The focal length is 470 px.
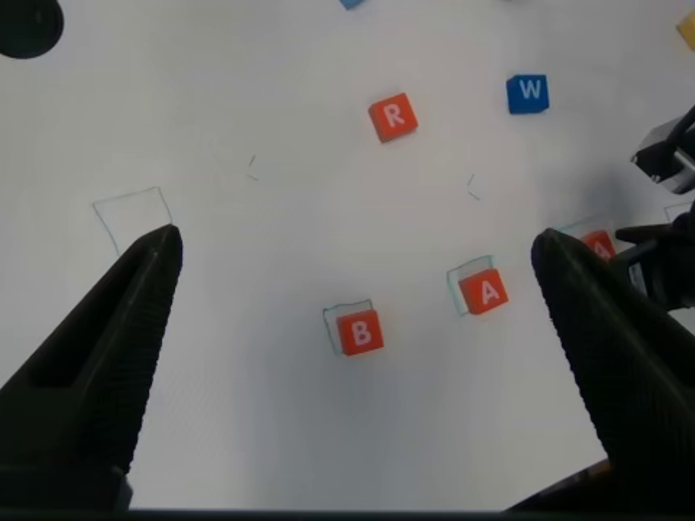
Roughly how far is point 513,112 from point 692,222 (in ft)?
0.541

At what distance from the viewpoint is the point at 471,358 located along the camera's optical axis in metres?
0.398

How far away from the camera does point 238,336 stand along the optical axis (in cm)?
35.1

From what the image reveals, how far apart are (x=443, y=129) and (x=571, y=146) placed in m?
0.124

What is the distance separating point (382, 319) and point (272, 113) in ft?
0.610

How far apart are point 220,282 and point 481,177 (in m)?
0.236

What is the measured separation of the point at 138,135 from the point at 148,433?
0.724 feet

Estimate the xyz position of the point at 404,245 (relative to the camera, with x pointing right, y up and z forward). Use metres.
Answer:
(0.046, 0.013, 0.389)

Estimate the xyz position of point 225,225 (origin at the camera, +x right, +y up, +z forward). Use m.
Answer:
(-0.094, 0.027, 0.353)

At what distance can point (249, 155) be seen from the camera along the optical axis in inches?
14.18

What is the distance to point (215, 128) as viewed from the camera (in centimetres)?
35.4

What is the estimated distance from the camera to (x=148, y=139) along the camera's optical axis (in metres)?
0.342

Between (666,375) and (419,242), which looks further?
(419,242)

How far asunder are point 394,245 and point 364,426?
147mm

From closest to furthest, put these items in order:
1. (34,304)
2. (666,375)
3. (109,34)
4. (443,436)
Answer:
(666,375)
(34,304)
(109,34)
(443,436)

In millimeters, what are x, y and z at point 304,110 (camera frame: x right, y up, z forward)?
(-35, 120, 373)

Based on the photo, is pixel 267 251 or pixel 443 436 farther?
pixel 443 436

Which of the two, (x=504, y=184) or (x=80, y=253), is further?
(x=504, y=184)

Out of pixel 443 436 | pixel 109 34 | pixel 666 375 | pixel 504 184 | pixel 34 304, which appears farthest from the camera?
pixel 504 184

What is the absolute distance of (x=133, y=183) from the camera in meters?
0.338

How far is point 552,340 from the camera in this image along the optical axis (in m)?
0.418

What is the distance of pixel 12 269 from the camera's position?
314 mm

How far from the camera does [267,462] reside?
351 mm
